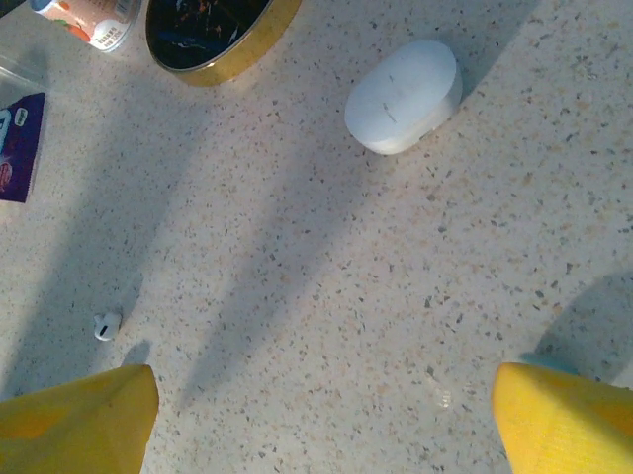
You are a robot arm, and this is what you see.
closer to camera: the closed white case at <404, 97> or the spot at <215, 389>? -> closed white case at <404, 97>
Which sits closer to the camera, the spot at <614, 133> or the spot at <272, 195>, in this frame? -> spot at <614, 133>
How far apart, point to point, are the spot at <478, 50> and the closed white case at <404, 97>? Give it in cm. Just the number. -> 5.2
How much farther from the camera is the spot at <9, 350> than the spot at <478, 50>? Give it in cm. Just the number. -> 19.2
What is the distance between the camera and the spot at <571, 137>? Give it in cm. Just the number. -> 16.7
